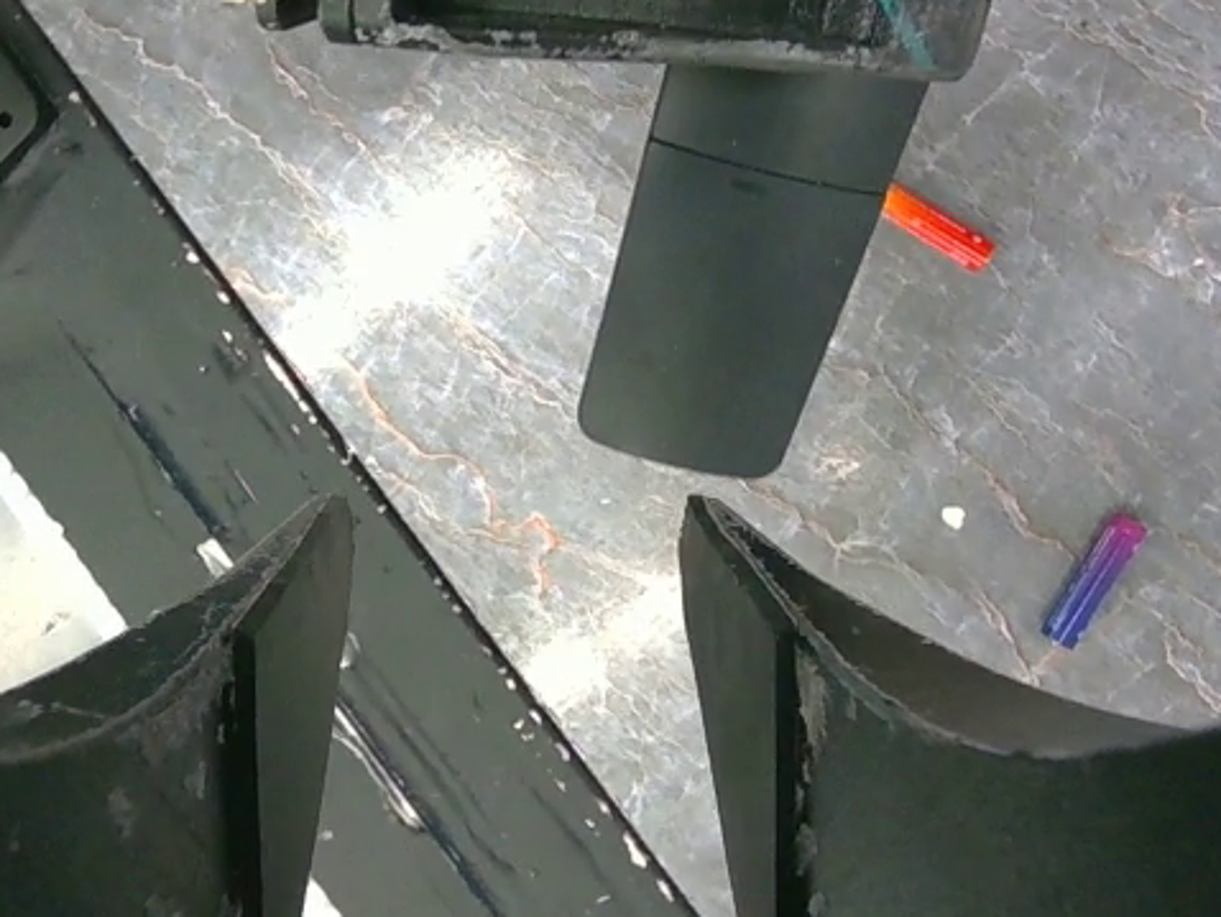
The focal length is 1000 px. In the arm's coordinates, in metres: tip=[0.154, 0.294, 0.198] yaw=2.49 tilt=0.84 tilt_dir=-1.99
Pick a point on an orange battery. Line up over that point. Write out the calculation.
Orange battery: at (915, 213)
Going straight down, the gripper lands at: (651, 405)
Offset right in the image: about 0.079 m
Offset up in the image: about 0.059 m
Image right, in the arm's axes = (cos(yaw), sin(yaw)) = (cos(2.49), sin(2.49)) = (-0.795, 0.606)
Image up, in the arm's axes = (-sin(yaw), cos(yaw)) = (-0.606, -0.795)
Move = offset right * image right + offset up * image up = 0.079 * (-0.795, 0.606) + 0.059 * (-0.606, -0.795) = (-0.099, 0.001) m
New position = tip + move = (0.154, 0.294) + (-0.099, 0.001) = (0.055, 0.295) m
Length of the move = sqrt((-0.099)^2 + 0.001^2) = 0.099 m
Lined up before the move (within 0.02 m)? 0.099 >= 0.02, so no
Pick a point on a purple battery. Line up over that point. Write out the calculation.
Purple battery: at (1125, 532)
Going straight down, the gripper lands at: (651, 405)
Offset right in the image: about 0.141 m
Offset up in the image: about -0.035 m
Image right, in the arm's axes = (cos(yaw), sin(yaw)) = (cos(2.49), sin(2.49)) = (-0.795, 0.606)
Image up, in the arm's axes = (-sin(yaw), cos(yaw)) = (-0.606, -0.795)
Move = offset right * image right + offset up * image up = 0.141 * (-0.795, 0.606) + (-0.035) * (-0.606, -0.795) = (-0.091, 0.113) m
New position = tip + move = (0.154, 0.294) + (-0.091, 0.113) = (0.063, 0.407) m
Length of the move = sqrt((-0.091)^2 + 0.113^2) = 0.145 m
Lined up before the move (within 0.02 m)? 0.145 >= 0.02, so no
